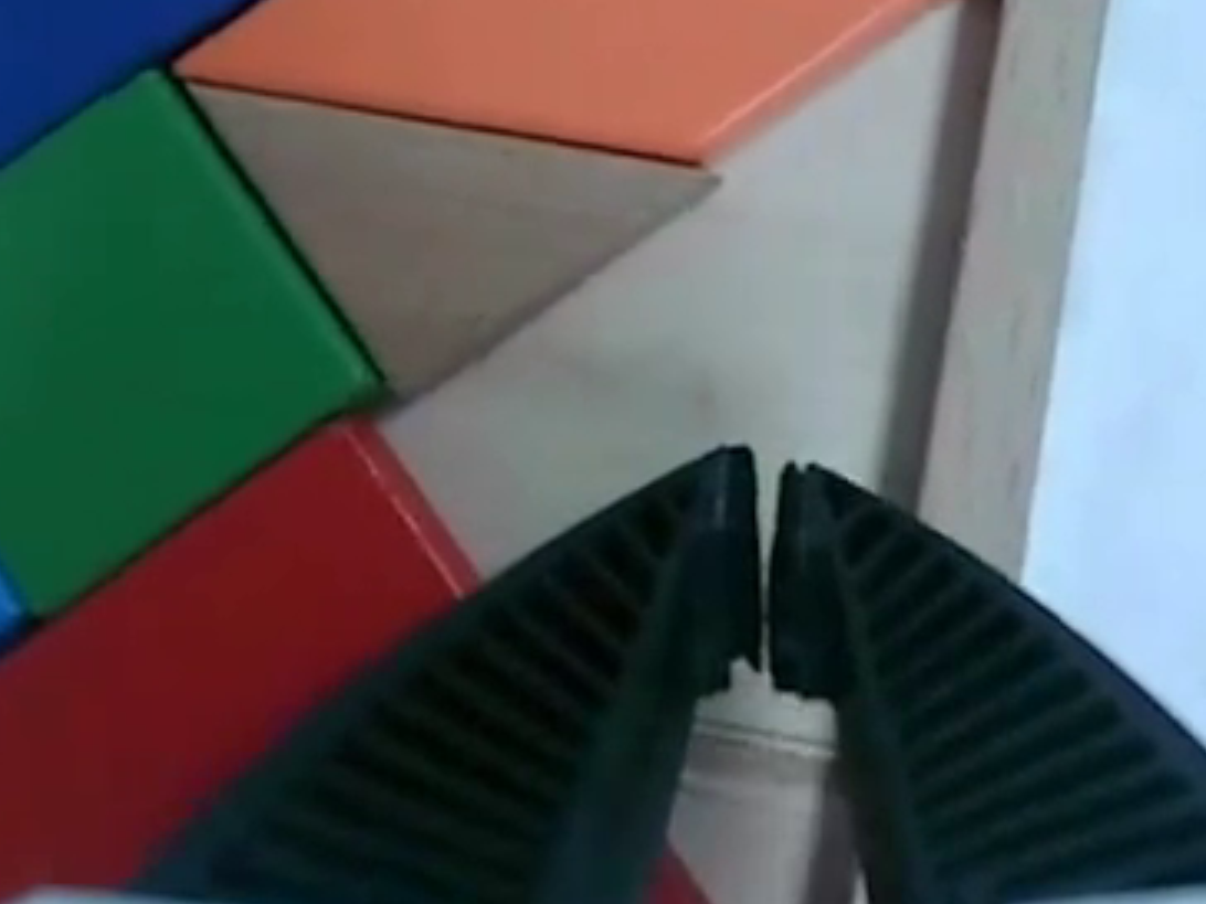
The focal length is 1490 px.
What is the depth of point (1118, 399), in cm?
14.7
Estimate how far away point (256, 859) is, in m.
0.085
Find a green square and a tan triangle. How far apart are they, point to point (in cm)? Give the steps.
Green square: pixel (101, 339), depth ≈ 13.8 cm
Tan triangle: pixel (445, 233), depth ≈ 14.3 cm
Difference in the image plane ≈ 3.2 cm
Depth difference = 14.3 − 13.8 = 0.5 cm
Total distance = √(difference in the image plane² + depth difference²) = √(3.2² + 0.5²) = 3.2 cm
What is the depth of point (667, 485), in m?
0.122
